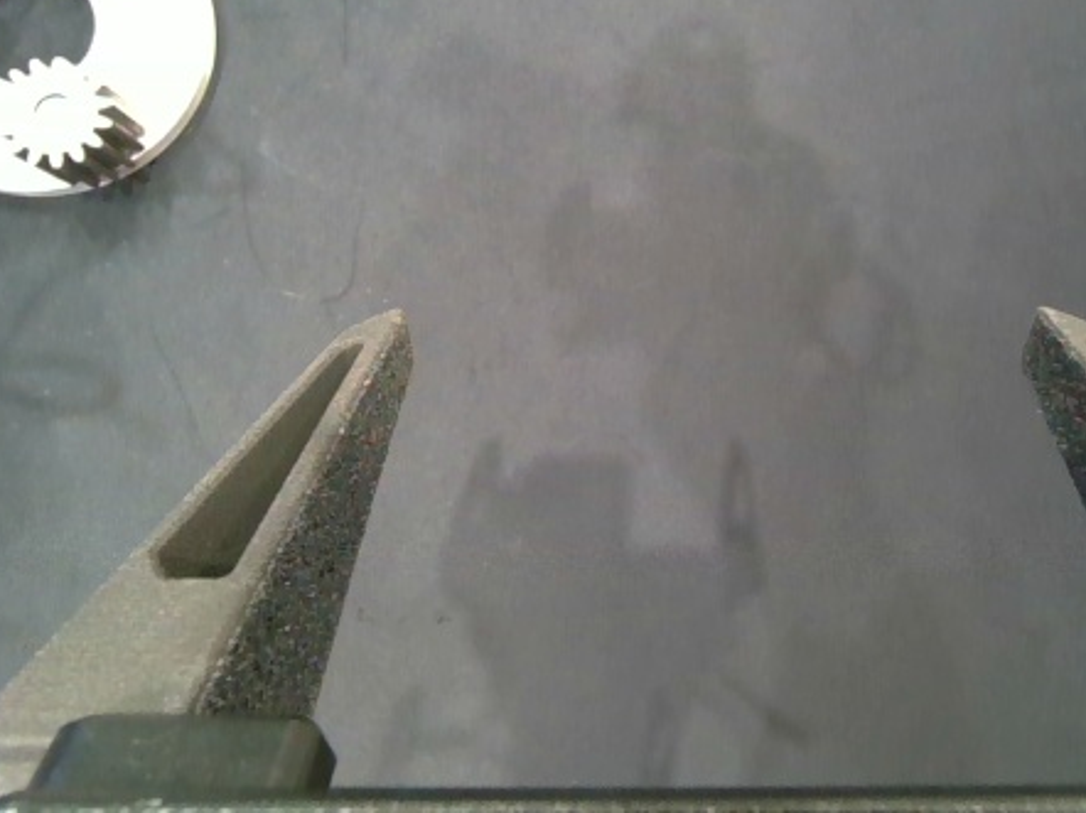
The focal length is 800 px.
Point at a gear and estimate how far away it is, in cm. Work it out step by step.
Pixel: (74, 138)
Opposite edges: (47, 170), (91, 82)
Apparent size = √((91 - 47)² + (170 - 82)²) = 98 px
Real size ≈ 3.7 cm
Distance = focal length × real size / apparent size = 800 × 3.7 / 98 = 30.2 cm
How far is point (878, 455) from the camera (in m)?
0.355
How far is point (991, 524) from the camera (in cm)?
35.8
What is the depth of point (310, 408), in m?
0.101
